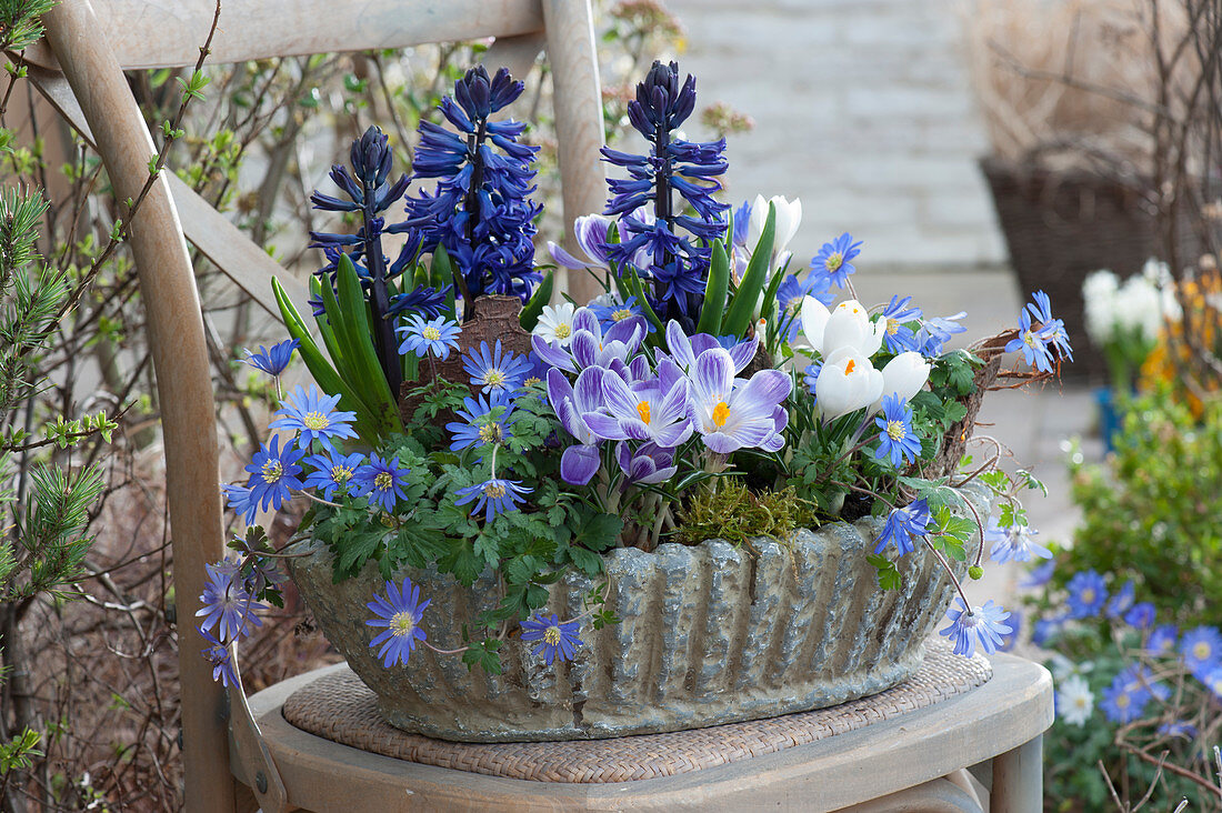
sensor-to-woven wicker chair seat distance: 93.4 cm.
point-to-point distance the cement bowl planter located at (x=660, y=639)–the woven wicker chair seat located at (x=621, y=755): 6.6 cm.
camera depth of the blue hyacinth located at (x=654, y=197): 98.3 cm.
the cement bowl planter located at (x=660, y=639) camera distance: 94.4 cm.
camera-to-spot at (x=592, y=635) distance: 93.1 cm.
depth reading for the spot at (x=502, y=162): 100.7 cm.
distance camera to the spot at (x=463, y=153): 100.7 cm.
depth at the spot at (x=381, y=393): 98.3 cm.
